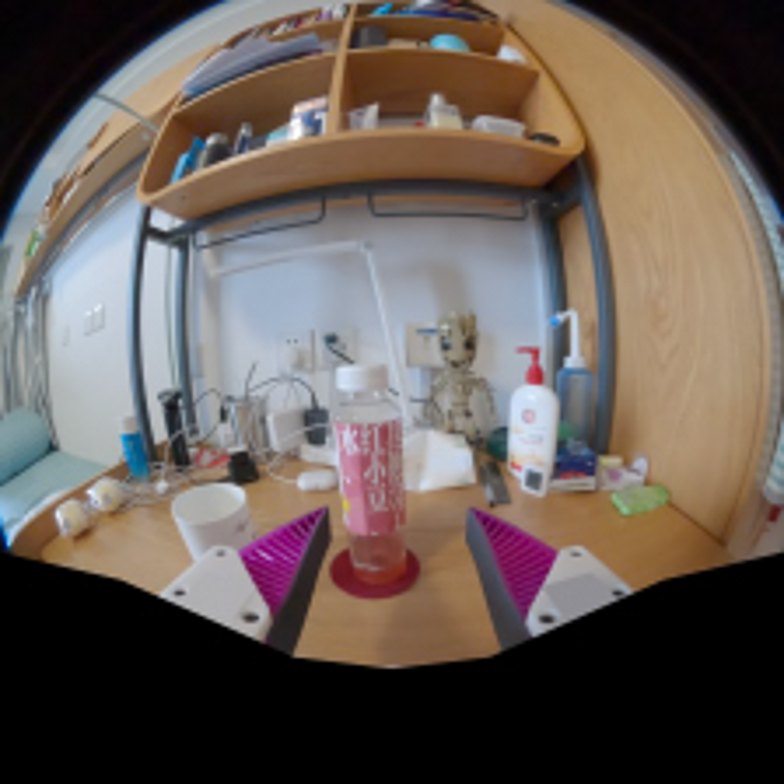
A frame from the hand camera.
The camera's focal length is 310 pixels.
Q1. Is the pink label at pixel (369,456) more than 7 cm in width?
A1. no

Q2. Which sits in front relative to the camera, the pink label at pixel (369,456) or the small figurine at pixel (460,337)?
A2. the pink label

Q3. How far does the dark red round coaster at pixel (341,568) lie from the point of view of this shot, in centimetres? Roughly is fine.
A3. 26 cm

